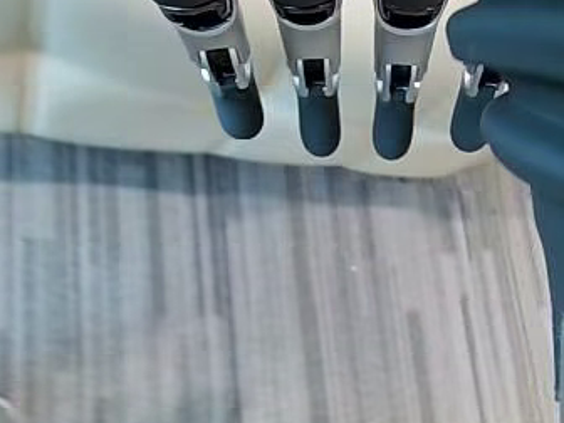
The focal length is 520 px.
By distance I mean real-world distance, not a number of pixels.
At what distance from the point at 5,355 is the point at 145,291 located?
0.15m

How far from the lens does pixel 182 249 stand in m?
0.70

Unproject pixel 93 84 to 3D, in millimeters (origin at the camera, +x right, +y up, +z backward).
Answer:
(-152, 102, -468)

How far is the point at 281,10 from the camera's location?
0.481ft

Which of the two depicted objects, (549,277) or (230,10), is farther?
(230,10)

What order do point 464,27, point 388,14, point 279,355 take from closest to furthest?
1. point 464,27
2. point 388,14
3. point 279,355

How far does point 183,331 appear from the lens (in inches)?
26.66

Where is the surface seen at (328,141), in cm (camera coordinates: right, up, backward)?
(1.7, 2.5, -19.2)

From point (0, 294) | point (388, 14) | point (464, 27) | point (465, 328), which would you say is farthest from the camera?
point (465, 328)

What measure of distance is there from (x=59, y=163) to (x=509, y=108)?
26.64 inches

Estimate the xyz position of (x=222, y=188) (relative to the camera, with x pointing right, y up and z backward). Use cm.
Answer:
(-7.9, 3.0, -74.6)

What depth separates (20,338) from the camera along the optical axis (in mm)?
611

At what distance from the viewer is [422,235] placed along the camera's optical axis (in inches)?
33.97

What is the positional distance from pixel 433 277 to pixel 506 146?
32.61 inches

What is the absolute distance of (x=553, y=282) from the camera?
67 millimetres

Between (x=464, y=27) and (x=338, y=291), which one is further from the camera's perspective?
(x=338, y=291)

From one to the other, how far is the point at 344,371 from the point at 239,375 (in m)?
0.16

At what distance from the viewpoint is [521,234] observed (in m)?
0.96

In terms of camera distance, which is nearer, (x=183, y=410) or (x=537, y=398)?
(x=183, y=410)

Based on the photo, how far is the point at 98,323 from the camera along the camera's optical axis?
644 millimetres

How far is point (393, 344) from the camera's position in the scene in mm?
791

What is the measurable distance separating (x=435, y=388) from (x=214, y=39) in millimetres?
780
